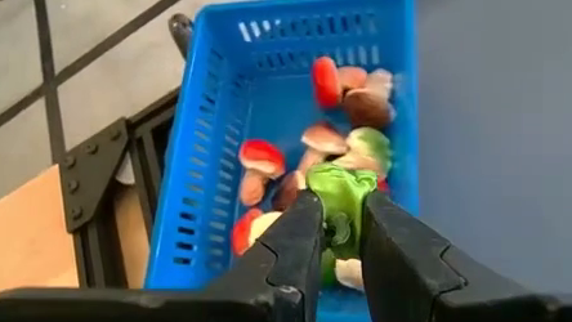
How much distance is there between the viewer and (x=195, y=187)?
0.216 meters

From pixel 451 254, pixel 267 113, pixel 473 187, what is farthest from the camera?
pixel 267 113

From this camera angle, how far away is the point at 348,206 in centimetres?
10.9

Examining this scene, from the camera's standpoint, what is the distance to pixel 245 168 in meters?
0.233

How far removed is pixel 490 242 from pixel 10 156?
201.0 centimetres

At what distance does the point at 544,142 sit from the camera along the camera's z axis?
0.200 m

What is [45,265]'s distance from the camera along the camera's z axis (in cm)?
30.8

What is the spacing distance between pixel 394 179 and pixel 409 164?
1.40 inches

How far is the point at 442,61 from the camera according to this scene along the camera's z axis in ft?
0.764

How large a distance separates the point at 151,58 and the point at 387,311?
165.5cm

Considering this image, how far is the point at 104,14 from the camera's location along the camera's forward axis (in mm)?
1793

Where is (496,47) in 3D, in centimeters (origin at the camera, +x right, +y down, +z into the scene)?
(11.6, -6.3, 22.3)

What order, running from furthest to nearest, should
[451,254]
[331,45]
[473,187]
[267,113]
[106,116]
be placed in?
[106,116] → [267,113] → [331,45] → [473,187] → [451,254]

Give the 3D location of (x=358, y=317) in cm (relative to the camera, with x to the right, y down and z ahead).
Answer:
(2.8, 6.0, 16.1)

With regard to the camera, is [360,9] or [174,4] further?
[174,4]

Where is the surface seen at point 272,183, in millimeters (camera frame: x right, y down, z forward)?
(-7, 13, 239)

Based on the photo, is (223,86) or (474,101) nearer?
(474,101)

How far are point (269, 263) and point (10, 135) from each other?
210.6 cm

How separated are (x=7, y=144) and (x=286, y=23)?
1973 mm

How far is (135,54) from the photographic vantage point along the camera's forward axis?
64.35 inches

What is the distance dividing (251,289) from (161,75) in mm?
1583

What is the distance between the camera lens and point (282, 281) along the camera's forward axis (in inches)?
2.50
